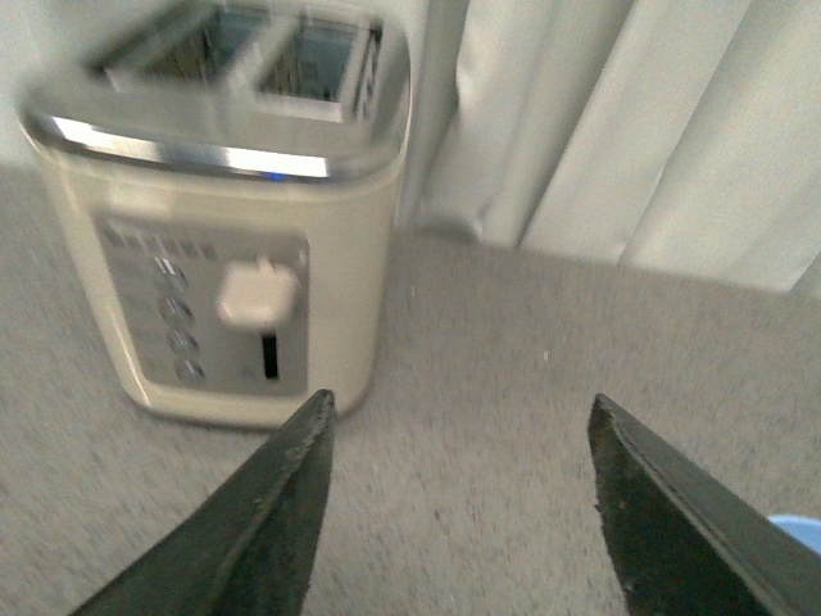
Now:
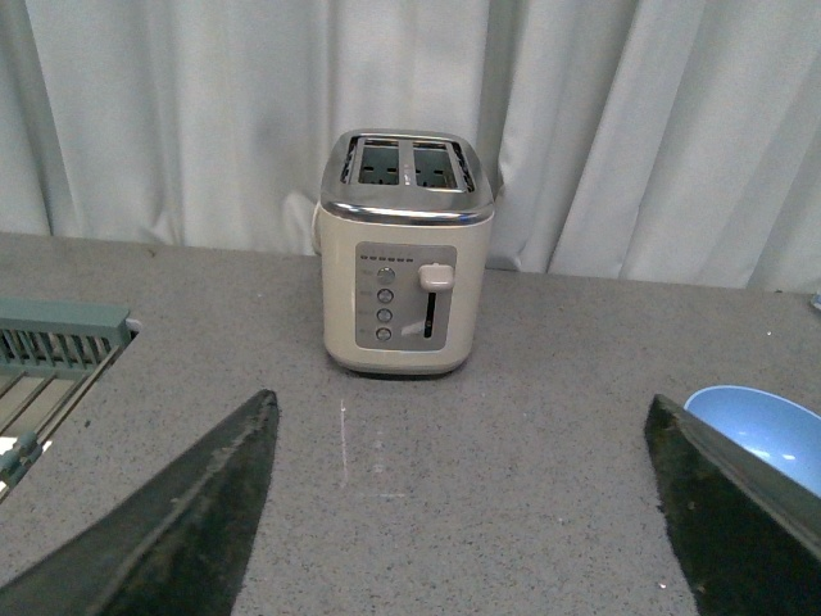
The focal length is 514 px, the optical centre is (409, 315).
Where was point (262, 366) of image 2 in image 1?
[12, 389]
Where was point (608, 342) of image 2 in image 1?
[592, 372]
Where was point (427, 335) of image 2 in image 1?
[271, 376]
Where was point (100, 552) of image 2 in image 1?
on the gripper
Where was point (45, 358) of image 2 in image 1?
out of view
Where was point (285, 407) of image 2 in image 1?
[15, 482]
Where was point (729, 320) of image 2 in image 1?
[768, 343]
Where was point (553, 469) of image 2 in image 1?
out of view
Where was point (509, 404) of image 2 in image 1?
[414, 493]
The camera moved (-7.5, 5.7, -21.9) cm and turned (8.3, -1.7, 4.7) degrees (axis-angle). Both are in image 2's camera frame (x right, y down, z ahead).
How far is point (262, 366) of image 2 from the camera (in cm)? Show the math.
Match in image 1: (12, 389)
Lens distortion: small
Without the rotation = (12, 389) rotated by (-8.3, 1.7, -4.7) degrees = (32, 497)
Parallax in x = 32 − 262 = -230 px
Pixels from centre = 32 − 409 = -377 px
Depth = (focal length × move right − pixels from centre × move ahead) / parallax = (514 × (-7.5) − (-377) × (-21.9)) / (-230) = (-3855 − 8256.3) / (-230) = -12111.3 / (-230) = 52.7 cm
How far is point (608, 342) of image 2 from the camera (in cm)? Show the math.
Match in image 1: (592, 372)
Lens distortion: small
Without the rotation = (592, 372) rotated by (-8.3, 1.7, -4.7) degrees = (622, 434)
Parallax in y = 434 − 342 = 92 px
Pixels from centre = 434 − 315 = 119 px
Depth = (focal length × move down − pixels from centre × move ahead) / parallax = (514 × 5.7 − 119 × (-21.9)) / 92 = (2929.8 − (-2606.1)) / 92 = 5535.9 / 92 = 60.2 cm
